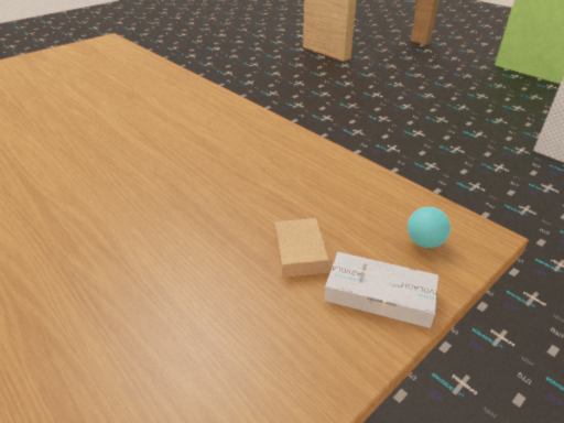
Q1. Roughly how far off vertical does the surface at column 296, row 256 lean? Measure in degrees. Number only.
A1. 90

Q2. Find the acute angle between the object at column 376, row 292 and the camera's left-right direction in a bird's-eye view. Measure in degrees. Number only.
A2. 19

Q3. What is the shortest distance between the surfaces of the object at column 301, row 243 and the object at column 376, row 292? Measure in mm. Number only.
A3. 7

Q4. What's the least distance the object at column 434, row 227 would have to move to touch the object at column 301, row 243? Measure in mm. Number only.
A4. 122

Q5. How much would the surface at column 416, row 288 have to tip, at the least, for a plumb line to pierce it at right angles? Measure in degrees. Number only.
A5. 0

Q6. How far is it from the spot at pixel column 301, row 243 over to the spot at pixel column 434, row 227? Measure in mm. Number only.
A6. 178

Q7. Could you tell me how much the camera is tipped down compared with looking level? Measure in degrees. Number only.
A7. 39

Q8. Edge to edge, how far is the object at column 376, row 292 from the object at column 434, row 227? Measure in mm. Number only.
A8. 58

